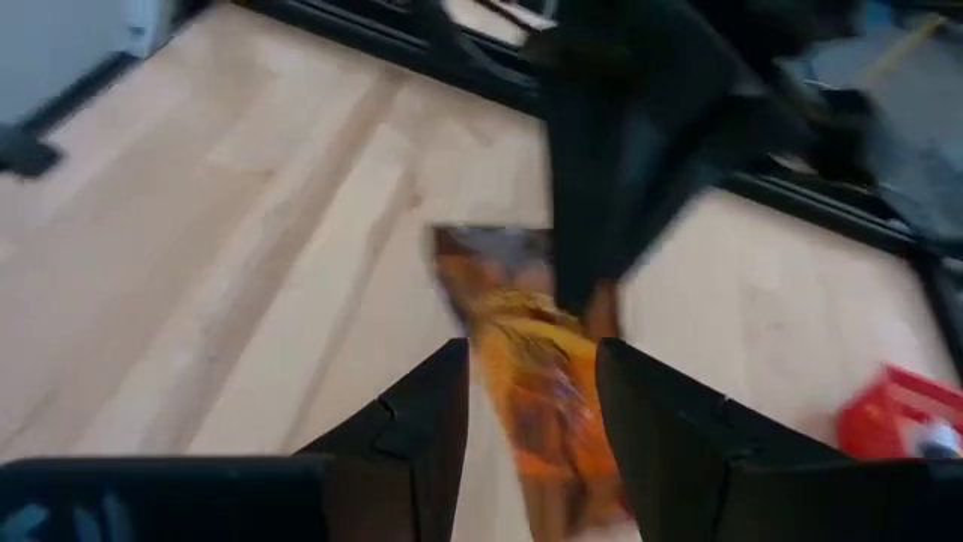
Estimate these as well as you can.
In this image, the red box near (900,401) sits on the gripper's right.
Counting only the direction the gripper points, the red box is ahead of the jaw tips by nineteen centimetres.
